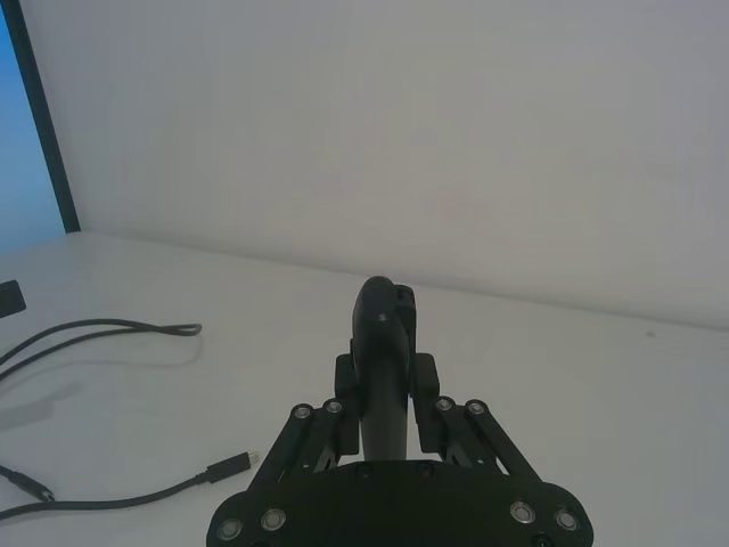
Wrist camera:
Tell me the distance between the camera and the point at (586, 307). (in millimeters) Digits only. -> 624
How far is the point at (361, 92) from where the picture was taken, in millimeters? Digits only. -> 568
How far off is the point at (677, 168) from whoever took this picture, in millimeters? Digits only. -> 513
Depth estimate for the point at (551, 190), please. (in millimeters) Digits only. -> 562
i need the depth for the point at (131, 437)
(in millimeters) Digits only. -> 374
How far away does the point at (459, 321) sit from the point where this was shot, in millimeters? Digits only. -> 544
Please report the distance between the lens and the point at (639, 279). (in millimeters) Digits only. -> 586
